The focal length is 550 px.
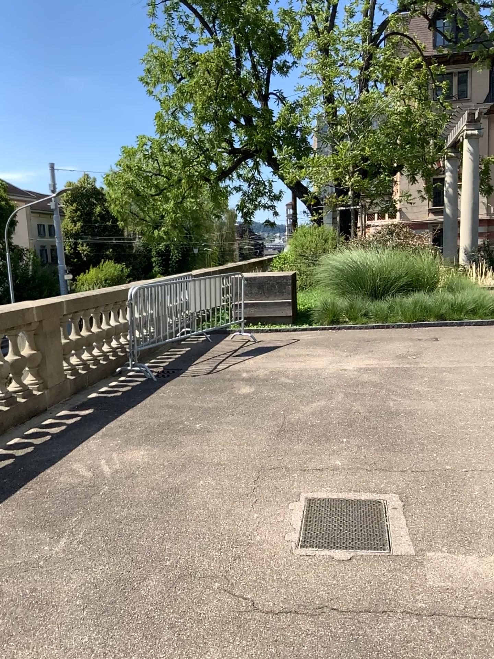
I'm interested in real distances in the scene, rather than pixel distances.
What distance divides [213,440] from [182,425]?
551 mm

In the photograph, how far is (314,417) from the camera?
15.6ft

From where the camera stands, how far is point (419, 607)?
2.21 m

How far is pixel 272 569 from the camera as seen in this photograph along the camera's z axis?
100 inches

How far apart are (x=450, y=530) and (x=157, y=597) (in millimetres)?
1467

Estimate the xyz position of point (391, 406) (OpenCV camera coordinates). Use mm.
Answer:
(1288, 749, 4859)

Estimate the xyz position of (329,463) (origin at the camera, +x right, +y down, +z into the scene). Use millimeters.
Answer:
(565, 954, 3705)

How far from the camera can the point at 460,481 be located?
10.7 ft

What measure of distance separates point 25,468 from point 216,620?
231 centimetres

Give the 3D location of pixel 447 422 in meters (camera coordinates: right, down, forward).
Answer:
(1.59, 0.79, 4.32)

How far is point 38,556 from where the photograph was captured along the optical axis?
2828 millimetres

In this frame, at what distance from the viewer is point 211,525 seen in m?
3.00

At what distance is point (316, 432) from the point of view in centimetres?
436

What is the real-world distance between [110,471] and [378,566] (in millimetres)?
2070

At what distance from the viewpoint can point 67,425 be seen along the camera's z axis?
16.3 ft

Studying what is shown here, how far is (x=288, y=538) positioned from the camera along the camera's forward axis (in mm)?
2801

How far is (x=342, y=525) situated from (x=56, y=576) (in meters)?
1.45
